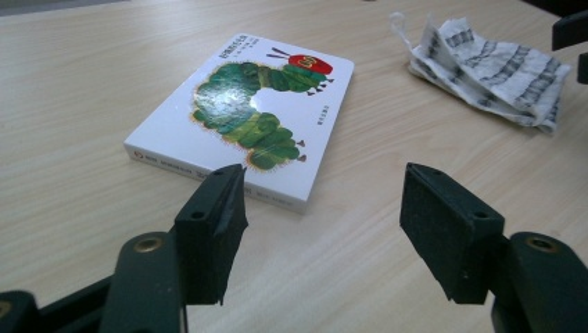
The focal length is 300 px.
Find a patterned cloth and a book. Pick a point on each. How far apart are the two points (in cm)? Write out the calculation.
Patterned cloth: pixel (498, 74), depth ≈ 31.0 cm
Book: pixel (247, 114), depth ≈ 22.7 cm
Gap across the image ≈ 25.5 cm
Depth gap = 31.0 − 22.7 = 8.3 cm
Total distance = √(gap across the image² + depth gap²) = √(25.5² + 8.3²) = 26.8 cm
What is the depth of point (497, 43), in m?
0.353
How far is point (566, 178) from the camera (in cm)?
24.0
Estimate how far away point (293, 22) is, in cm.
36.1
